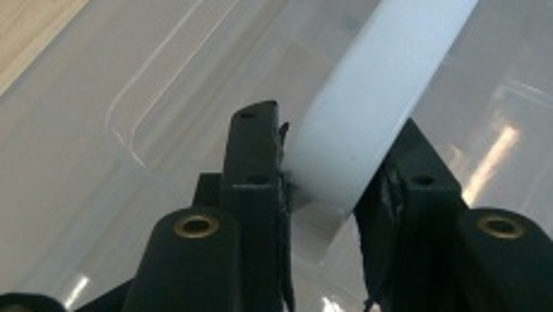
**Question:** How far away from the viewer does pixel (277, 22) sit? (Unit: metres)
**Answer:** 0.357 m

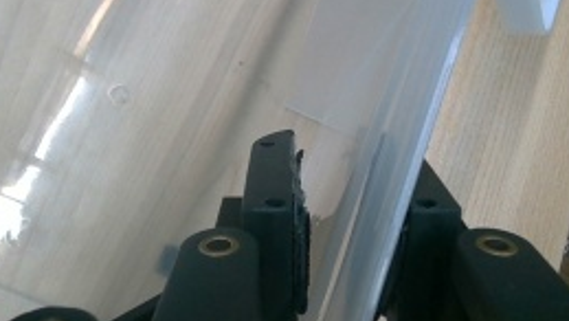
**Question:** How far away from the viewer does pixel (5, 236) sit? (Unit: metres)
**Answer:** 0.154 m

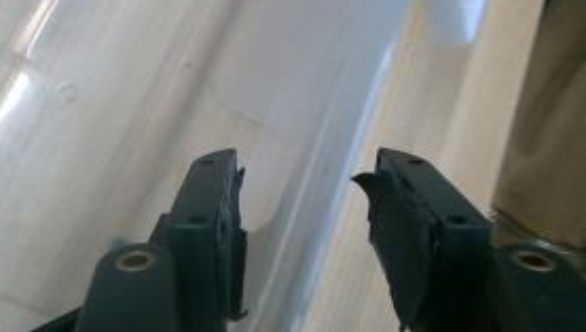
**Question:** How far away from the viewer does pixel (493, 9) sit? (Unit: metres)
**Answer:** 0.218 m

